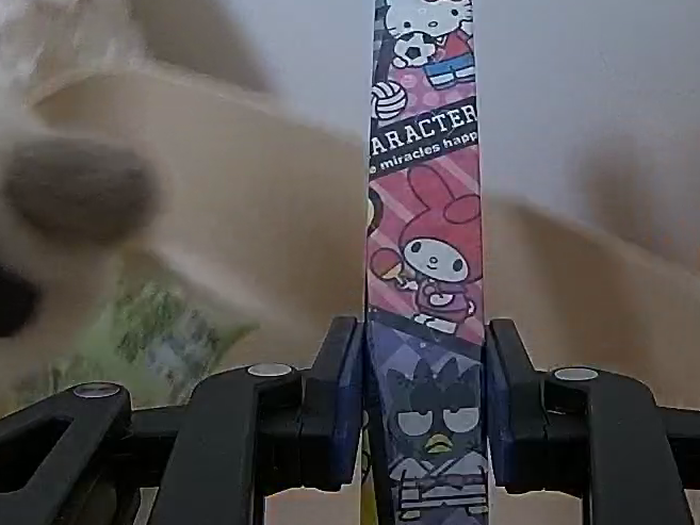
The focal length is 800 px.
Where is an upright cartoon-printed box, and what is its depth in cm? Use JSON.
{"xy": [427, 218], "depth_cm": 13.3}
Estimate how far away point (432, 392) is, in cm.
12.2
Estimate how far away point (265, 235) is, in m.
0.333
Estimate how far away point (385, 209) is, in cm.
13.4
